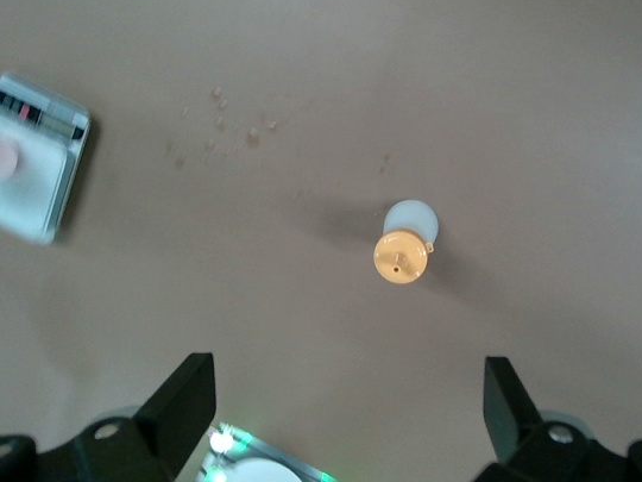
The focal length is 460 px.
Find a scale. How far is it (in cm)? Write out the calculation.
Location: (43, 125)
Edge pixels: (45, 89), (45, 243)
Span in the image = 243 − 89 = 154 px
Real span ≈ 21.5 cm
Depth = focal length × real span ÷ span in the image = 460 × 21.5 ÷ 154 = 64.2 cm
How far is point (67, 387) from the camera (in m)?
0.714
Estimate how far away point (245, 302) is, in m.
0.655
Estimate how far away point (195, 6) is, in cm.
60.5
